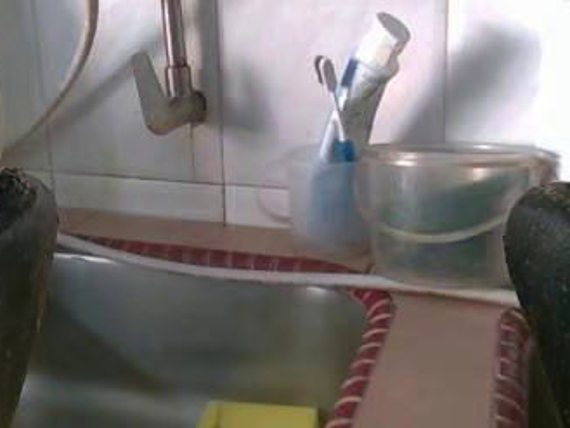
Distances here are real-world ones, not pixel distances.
<question>Give me the direct distance from the spot at pixel column 416, row 363 to the spot at pixel column 499, row 307. Answer in a sentence.</question>
<answer>A straight line from the spot at pixel column 416, row 363 to the spot at pixel column 499, row 307 would be 8.8 cm long.</answer>
<question>Looking at this photo, is the spot at pixel column 416, row 363 farther from the camera than the spot at pixel column 335, row 181? Answer yes or no.</question>
<answer>no</answer>
<question>If I'm looking through this camera, how far away is the spot at pixel column 170, row 177? Answer in a sentence.</question>
<answer>The spot at pixel column 170, row 177 has a depth from the camera of 63.6 cm.</answer>
<question>dist the spot at pixel column 456, row 222 to the spot at pixel column 11, row 193? Answer in a sentence.</question>
<answer>Measured in 3D, the distance from the spot at pixel column 456, row 222 to the spot at pixel column 11, row 193 is 39.4 cm.</answer>
